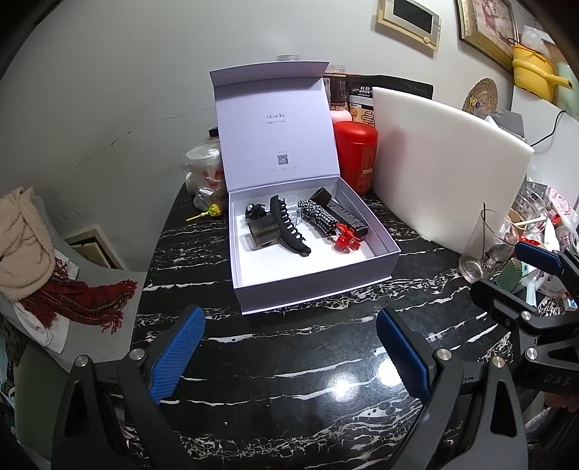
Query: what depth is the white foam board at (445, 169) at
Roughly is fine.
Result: About 28 cm
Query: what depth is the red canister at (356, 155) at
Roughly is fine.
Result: About 40 cm
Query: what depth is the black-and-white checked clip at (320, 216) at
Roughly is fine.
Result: About 37 cm
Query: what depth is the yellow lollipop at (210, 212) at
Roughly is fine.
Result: About 43 cm
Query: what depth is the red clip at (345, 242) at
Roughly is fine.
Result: About 35 cm
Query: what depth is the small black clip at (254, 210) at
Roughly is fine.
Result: About 39 cm
